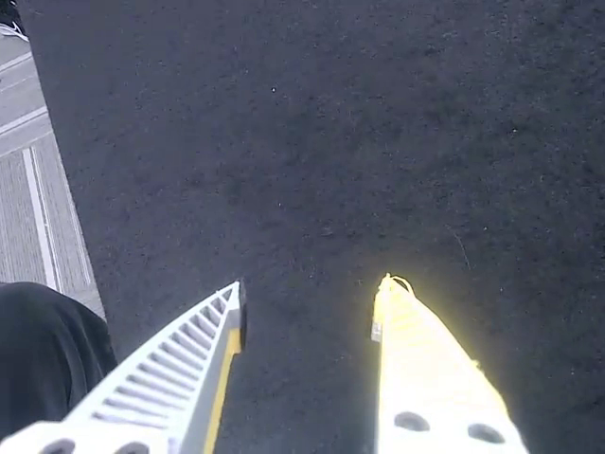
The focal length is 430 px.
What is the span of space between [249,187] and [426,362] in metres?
0.164

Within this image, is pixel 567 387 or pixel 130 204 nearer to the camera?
pixel 567 387

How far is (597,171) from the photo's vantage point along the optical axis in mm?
209

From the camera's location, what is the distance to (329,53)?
26.1 cm

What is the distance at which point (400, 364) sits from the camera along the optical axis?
9.7 centimetres

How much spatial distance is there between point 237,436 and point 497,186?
17.3cm

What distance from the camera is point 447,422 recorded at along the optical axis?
7.8 centimetres

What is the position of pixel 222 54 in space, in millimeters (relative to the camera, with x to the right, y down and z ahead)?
(-52, -111, 277)

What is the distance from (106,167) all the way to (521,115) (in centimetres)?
23.8

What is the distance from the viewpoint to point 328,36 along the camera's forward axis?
265mm

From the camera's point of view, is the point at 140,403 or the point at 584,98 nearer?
the point at 140,403

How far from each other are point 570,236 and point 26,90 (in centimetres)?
151.2

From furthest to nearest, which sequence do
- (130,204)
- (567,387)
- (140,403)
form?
(130,204)
(567,387)
(140,403)

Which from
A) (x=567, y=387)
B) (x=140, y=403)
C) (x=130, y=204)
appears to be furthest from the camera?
(x=130, y=204)

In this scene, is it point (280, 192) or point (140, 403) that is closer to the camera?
point (140, 403)

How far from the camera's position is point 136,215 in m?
0.249

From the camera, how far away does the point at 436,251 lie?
21.0 centimetres

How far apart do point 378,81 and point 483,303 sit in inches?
5.24

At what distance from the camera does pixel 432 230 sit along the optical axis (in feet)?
0.703

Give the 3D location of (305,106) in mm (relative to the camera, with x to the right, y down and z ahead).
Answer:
(2, -70, 252)

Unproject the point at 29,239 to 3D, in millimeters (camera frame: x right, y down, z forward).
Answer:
(-714, 32, 1115)

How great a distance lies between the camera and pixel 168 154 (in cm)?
25.9

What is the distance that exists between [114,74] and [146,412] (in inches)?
10.59
